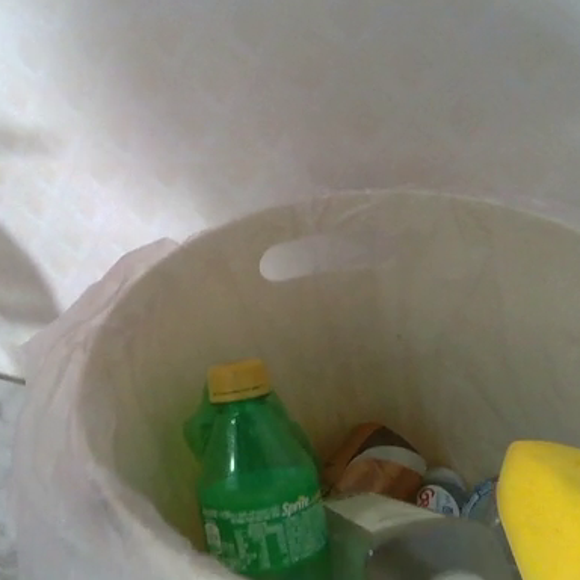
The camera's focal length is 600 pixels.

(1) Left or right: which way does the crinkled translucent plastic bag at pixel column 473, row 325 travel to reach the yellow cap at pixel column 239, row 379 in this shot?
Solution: Left.
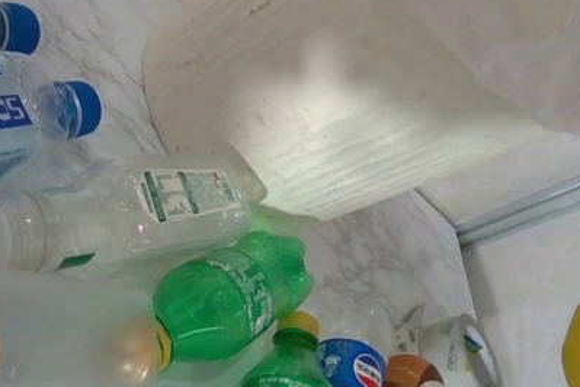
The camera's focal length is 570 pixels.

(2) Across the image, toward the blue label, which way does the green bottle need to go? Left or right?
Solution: Right.
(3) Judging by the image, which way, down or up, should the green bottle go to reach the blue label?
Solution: Down.
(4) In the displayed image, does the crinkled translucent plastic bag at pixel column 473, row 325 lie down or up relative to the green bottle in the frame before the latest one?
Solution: Up.
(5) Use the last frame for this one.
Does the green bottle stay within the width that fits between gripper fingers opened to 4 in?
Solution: Yes.
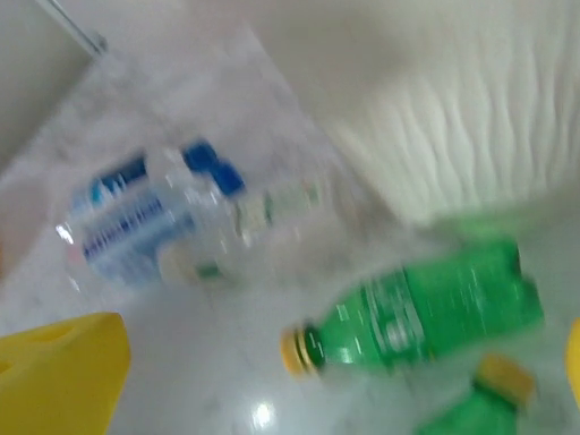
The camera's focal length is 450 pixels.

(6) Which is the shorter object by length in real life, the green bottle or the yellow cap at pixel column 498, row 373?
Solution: The yellow cap.
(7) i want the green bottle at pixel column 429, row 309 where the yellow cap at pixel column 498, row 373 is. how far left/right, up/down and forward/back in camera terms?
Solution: Right: 1.3 in, down: 1.1 in and back: 0.7 in.
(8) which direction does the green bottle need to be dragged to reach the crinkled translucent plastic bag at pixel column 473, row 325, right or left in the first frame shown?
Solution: Right.
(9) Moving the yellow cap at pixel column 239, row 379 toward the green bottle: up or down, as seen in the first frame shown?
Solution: Down.
